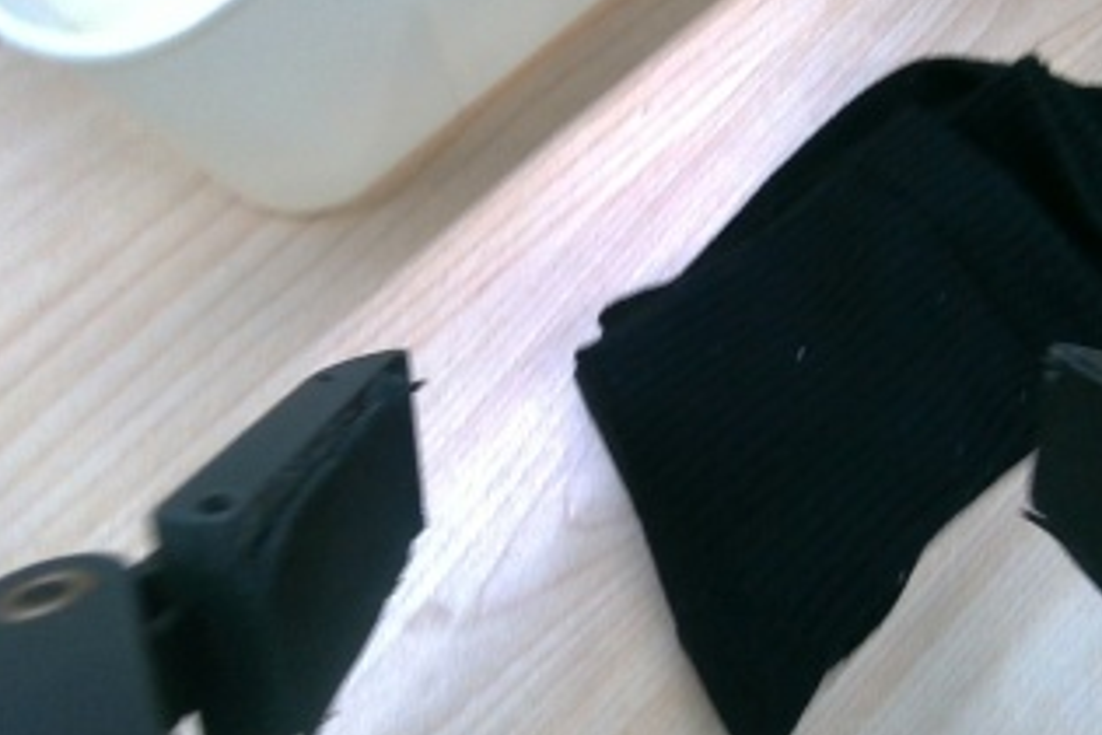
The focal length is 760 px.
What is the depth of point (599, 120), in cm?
20.3
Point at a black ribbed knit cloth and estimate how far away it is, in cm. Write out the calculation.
Location: (809, 383)
Endpoints: (743, 213), (992, 479)
Size in the image = sqrt((992 - 743)^2 + (479 - 213)^2) = 364 px
Actual size: about 8.2 cm
Distance = focal length * actual size / size in the image = 760 * 8.2 / 364 = 17.1 cm
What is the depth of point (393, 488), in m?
0.085
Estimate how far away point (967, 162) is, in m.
0.169
